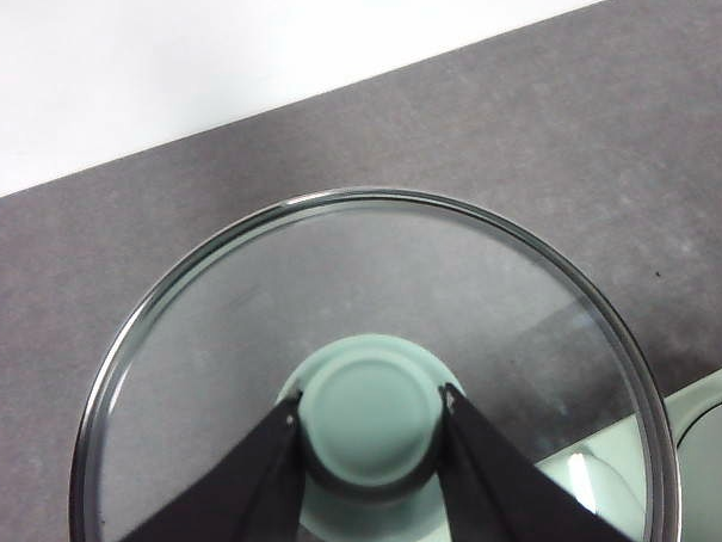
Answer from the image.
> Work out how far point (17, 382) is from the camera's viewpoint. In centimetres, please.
~40.2 centimetres
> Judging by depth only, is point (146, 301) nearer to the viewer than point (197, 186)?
yes
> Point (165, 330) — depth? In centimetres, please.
~16.3 centimetres
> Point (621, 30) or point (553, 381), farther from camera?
point (621, 30)
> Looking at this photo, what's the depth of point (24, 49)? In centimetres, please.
~37.3 centimetres
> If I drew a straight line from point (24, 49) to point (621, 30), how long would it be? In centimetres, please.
~54.9 centimetres
